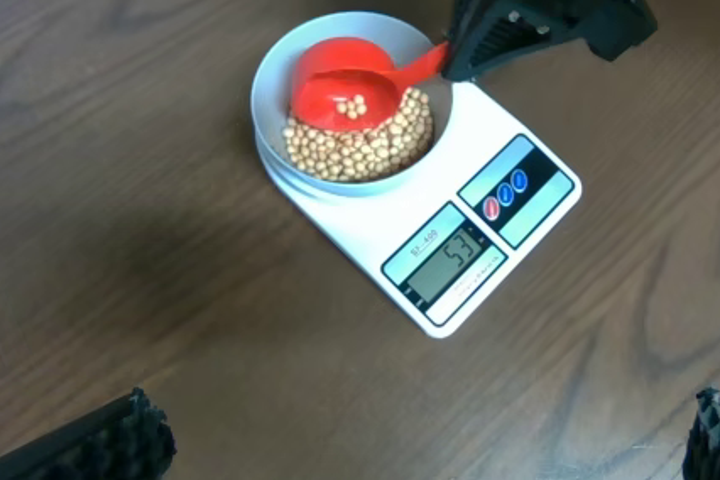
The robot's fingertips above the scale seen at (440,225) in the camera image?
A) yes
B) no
B) no

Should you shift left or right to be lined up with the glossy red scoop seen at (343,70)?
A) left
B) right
A) left

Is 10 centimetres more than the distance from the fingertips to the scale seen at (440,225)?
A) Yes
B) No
B) No

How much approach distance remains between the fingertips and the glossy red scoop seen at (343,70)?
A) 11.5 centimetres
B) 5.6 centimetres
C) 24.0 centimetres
C) 24.0 centimetres

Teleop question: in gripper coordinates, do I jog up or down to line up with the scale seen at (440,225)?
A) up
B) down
B) down

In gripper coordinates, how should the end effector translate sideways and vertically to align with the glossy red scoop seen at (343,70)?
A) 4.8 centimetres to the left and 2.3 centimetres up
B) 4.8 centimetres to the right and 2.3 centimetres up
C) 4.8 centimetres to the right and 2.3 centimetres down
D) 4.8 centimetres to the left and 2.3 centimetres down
A) 4.8 centimetres to the left and 2.3 centimetres up

